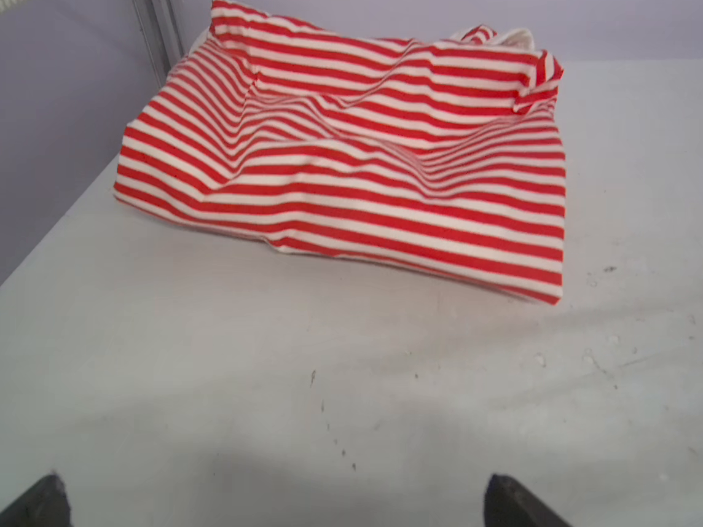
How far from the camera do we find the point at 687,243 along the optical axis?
234 millimetres

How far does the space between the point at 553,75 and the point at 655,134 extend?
0.102 metres

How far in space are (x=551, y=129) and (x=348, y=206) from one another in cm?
11.2

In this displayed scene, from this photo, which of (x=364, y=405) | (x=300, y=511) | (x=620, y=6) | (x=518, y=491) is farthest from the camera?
(x=620, y=6)

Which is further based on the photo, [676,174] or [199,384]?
[676,174]

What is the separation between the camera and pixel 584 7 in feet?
1.191

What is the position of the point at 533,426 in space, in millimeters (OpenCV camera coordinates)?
(67, 58, 169)

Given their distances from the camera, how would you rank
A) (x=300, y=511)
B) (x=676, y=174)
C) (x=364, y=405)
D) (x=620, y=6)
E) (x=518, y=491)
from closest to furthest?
(x=518, y=491)
(x=300, y=511)
(x=364, y=405)
(x=676, y=174)
(x=620, y=6)

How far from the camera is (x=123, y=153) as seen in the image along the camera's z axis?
0.217 meters

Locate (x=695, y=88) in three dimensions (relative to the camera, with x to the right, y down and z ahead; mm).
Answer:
(244, -119, 345)

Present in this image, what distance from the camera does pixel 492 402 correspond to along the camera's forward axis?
175 millimetres

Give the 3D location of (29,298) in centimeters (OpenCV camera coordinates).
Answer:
(-19.3, 2.0, 21.9)

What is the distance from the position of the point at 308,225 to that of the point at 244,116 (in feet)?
0.286

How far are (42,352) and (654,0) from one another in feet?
1.573

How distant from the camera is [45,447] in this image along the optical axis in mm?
160

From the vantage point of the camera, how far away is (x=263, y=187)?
0.725 ft

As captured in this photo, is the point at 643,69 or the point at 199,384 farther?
the point at 643,69

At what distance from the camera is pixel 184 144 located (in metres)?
0.225

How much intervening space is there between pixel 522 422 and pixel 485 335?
39mm

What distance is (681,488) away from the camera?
0.510 feet

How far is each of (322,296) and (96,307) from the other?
0.129 meters

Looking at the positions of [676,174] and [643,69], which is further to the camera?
[643,69]

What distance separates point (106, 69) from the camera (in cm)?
32.2
